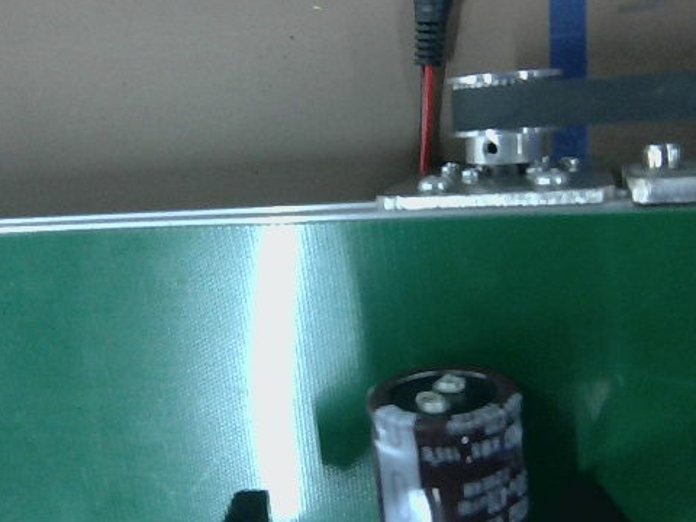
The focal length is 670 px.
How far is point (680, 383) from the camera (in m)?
0.14
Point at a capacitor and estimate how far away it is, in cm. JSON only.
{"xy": [447, 432], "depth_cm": 12.6}
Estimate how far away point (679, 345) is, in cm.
13.8
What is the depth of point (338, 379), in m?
0.16
